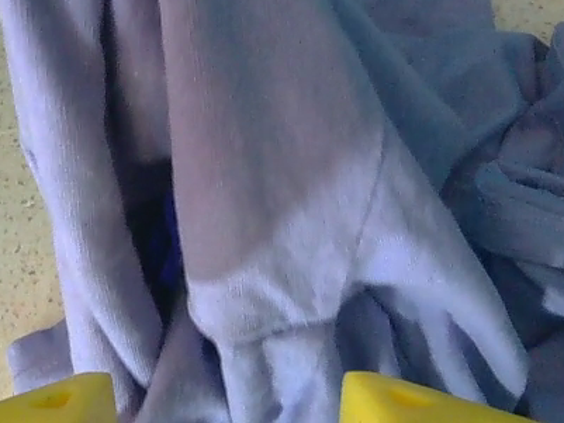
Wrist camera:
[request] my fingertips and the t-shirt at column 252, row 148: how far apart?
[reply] 1.7 inches.
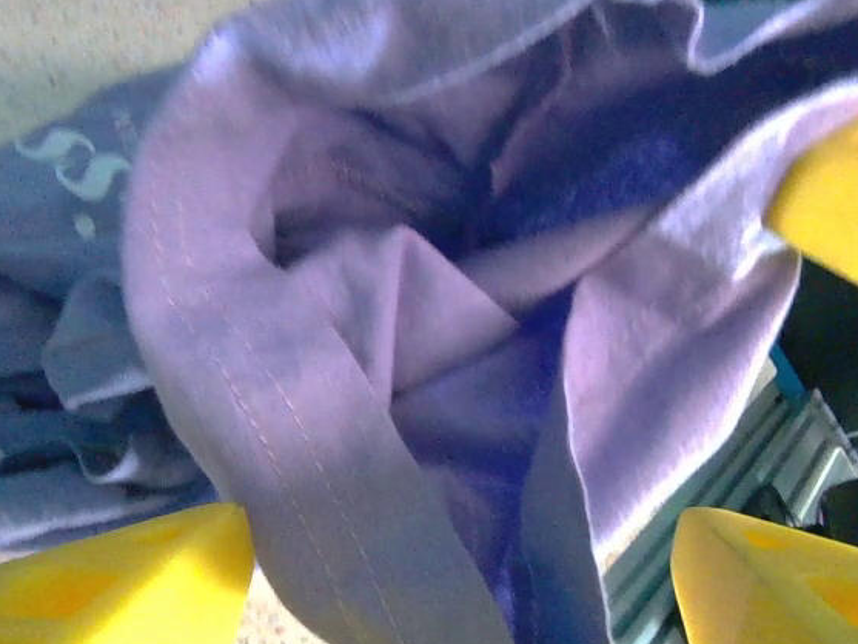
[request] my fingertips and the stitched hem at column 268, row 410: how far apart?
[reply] 1.4 inches.
